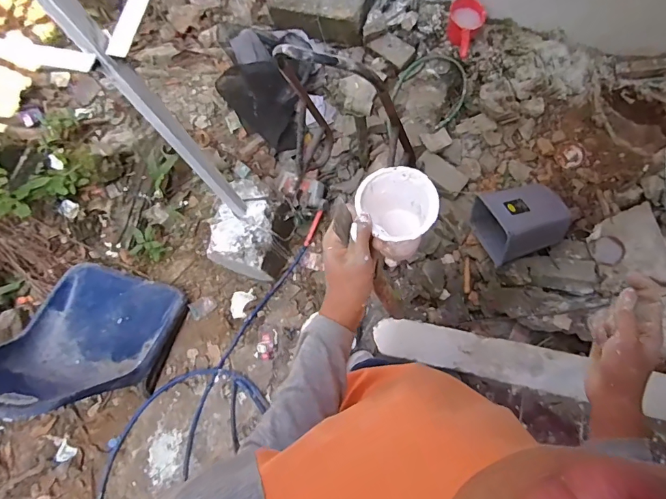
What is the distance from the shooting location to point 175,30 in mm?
1967

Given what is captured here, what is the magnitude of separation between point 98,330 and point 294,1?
151.2 centimetres

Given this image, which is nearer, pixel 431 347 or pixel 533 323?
pixel 431 347

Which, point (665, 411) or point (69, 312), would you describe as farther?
point (69, 312)

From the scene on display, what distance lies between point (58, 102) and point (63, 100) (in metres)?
0.024

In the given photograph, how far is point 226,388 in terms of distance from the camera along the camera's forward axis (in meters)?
1.565

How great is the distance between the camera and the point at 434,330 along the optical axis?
4.226 ft

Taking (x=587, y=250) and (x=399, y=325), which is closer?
(x=399, y=325)

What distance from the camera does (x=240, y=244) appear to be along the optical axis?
1.432 metres

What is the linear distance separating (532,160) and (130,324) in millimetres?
1672

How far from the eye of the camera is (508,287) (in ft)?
4.820

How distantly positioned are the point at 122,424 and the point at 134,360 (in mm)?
236

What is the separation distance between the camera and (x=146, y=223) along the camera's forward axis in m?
1.727

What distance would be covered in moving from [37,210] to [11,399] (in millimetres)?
829

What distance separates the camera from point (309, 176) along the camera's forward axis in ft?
5.754

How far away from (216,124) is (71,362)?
1058 mm

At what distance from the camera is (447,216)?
1637 mm

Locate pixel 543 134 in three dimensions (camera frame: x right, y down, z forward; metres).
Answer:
(0.880, -0.479, 1.650)

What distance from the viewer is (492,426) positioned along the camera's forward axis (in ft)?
1.000

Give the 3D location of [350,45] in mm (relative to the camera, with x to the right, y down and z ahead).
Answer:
(83, -884, 1801)

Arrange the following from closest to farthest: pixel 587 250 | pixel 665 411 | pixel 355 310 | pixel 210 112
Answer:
pixel 355 310
pixel 665 411
pixel 587 250
pixel 210 112

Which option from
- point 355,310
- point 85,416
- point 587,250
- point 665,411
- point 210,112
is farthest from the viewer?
point 210,112

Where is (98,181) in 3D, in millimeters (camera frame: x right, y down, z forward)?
(-945, -277, 1822)
